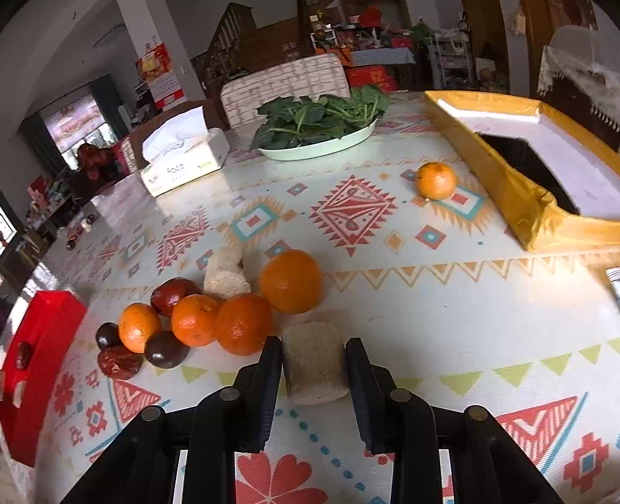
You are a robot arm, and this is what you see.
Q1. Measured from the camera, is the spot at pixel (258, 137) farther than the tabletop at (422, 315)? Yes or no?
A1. yes

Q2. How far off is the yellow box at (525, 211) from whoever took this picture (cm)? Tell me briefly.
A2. The distance from the camera to the yellow box at (525, 211) is 12.9 cm.

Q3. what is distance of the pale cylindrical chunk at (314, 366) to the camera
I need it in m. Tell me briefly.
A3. From the viewpoint of this photo, the pale cylindrical chunk at (314, 366) is 0.098 m away.

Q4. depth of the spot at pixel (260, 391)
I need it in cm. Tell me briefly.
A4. Seen from the camera, the spot at pixel (260, 391) lies at a depth of 7.6 cm.

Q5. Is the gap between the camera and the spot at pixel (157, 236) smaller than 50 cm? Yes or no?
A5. yes

